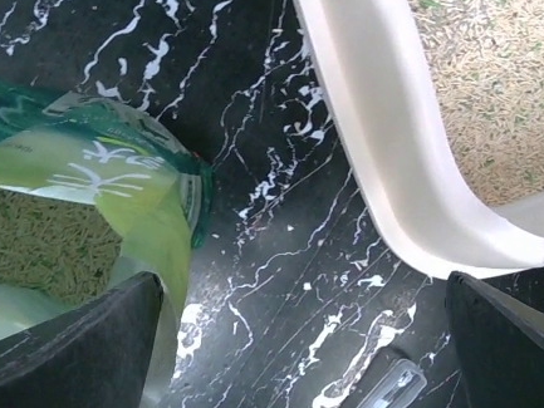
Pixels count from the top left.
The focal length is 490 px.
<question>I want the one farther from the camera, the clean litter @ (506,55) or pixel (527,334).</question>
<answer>the clean litter @ (506,55)</answer>
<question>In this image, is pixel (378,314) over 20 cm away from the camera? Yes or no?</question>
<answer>yes</answer>
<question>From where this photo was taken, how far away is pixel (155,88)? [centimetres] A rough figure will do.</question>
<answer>36 cm</answer>
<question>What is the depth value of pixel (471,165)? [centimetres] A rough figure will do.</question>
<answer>38 cm</answer>
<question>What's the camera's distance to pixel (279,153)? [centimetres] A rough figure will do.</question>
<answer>37 cm</answer>
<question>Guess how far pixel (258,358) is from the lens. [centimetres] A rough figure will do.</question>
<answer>39 cm</answer>
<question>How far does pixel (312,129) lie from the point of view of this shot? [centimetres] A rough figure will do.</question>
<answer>37 cm</answer>
